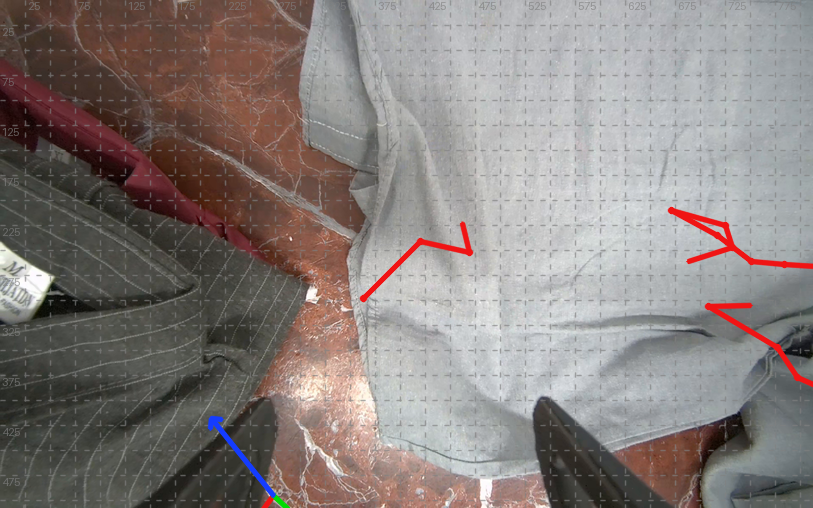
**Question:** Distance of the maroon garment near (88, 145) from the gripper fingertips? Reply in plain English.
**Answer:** approx 21.4 cm

